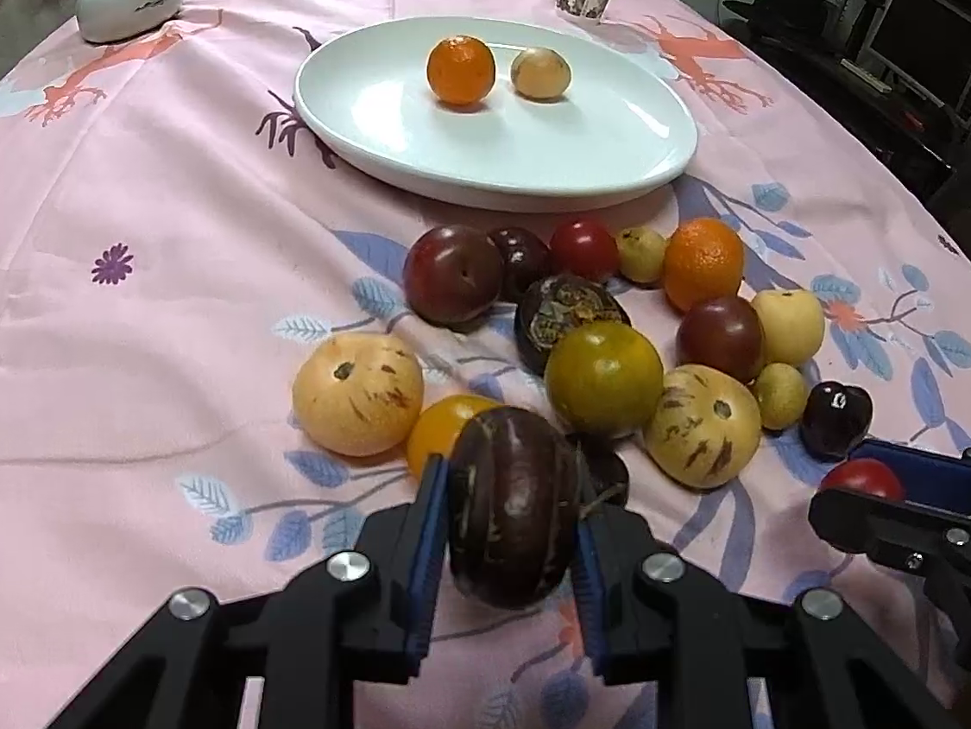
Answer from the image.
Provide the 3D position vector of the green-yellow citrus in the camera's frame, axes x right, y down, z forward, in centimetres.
(3.2, 1.4, 16.0)
